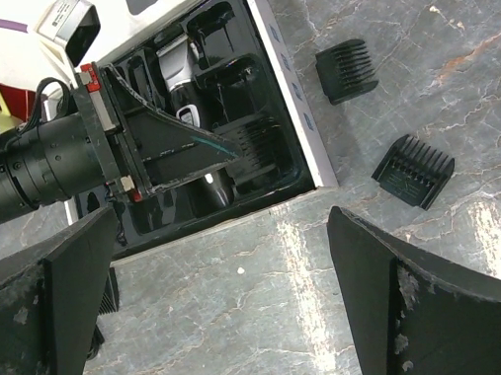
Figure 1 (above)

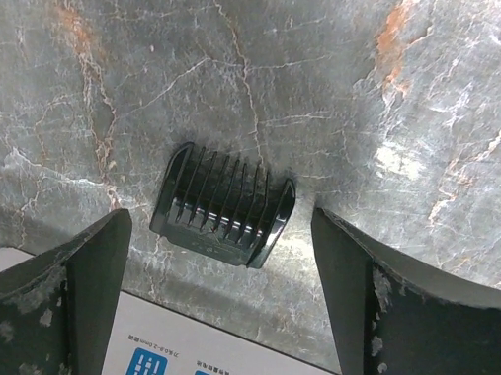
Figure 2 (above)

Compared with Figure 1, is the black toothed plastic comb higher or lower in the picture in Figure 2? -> lower
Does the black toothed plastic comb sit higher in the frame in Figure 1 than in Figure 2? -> yes
